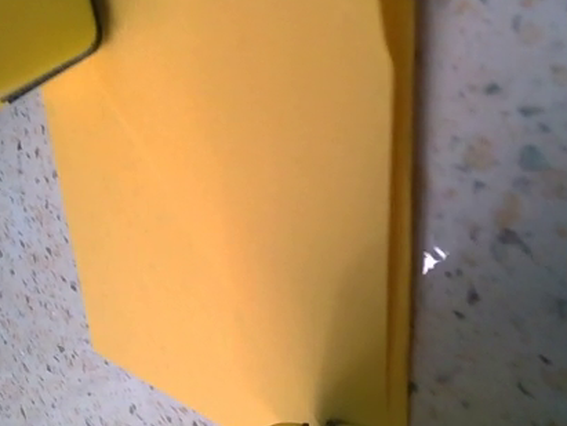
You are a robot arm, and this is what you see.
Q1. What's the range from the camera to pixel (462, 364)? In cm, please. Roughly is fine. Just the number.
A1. 7

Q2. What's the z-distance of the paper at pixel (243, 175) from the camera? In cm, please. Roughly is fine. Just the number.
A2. 9

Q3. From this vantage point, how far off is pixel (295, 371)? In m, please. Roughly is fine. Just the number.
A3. 0.09

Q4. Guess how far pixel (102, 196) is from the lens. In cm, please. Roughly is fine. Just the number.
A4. 12

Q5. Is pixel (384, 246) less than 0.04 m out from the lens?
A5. nope

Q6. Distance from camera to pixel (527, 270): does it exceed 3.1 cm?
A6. yep

